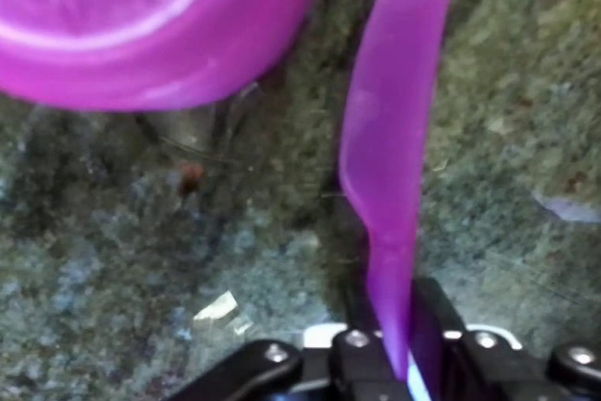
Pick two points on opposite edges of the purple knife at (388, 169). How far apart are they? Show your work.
Actual size ≈ 2.2 cm
Edge pixels: (339, 163), (420, 173)
Size in pixels = sqrt((420 - 339)^2 + (173 - 163)^2) = 82 px
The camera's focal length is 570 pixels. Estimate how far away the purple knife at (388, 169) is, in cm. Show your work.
Depth = focal length * actual size / size in pixels = 570 * 2.2 / 82 = 15.3 cm
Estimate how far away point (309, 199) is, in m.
0.164
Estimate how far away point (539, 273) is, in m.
0.177
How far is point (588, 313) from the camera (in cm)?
18.3
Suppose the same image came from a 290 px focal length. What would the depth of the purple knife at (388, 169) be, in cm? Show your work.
Depth = focal length * actual size / size in pixels = 290 * 2.2 / 82 = 7.8 cm
